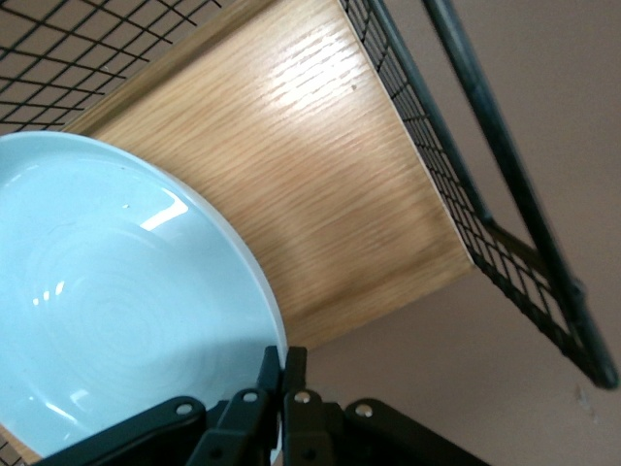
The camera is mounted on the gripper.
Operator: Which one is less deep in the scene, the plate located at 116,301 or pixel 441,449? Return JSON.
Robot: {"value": "pixel 441,449"}
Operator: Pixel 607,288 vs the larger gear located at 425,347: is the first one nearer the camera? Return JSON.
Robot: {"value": null}
